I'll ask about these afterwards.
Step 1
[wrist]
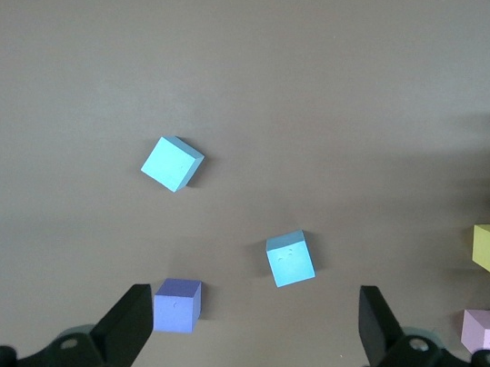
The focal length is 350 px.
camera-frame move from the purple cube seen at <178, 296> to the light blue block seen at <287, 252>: 0.168 m to the right, 0.071 m up and 0.014 m back
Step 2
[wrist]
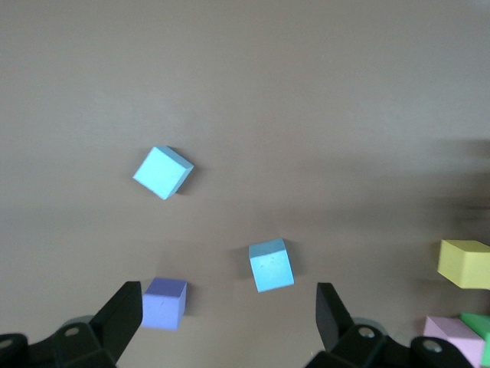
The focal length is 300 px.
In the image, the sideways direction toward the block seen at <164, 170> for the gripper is left.
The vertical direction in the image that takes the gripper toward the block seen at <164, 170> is up.
